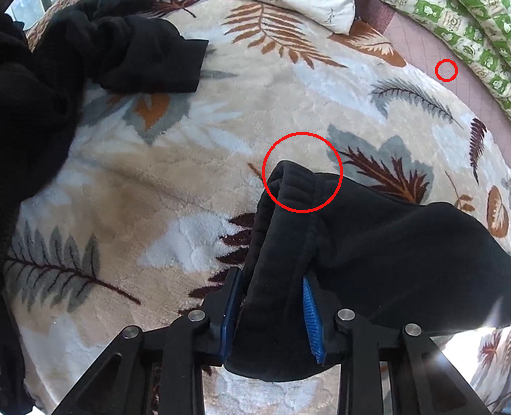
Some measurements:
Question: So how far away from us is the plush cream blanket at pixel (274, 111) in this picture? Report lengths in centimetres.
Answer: The depth of the plush cream blanket at pixel (274, 111) is 18cm.

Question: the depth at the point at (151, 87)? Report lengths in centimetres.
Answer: From where the picture was taken, the point at (151, 87) is about 15cm away.

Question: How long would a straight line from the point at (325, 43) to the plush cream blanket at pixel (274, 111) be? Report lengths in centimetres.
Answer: The real-world distance between the point at (325, 43) and the plush cream blanket at pixel (274, 111) is approximately 17cm.

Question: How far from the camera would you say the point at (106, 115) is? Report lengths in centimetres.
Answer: Relative to the camera, the point at (106, 115) sits at a depth of 15cm.

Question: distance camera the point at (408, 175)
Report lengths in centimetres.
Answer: The estimated depth of the point at (408, 175) from the camera is 20cm.

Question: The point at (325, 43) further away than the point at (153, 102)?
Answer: yes

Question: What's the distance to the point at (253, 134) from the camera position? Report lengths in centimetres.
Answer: Relative to the camera, the point at (253, 134) sits at a depth of 17cm.

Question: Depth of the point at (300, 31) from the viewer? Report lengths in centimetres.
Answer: From the lens, the point at (300, 31) is about 23cm away.

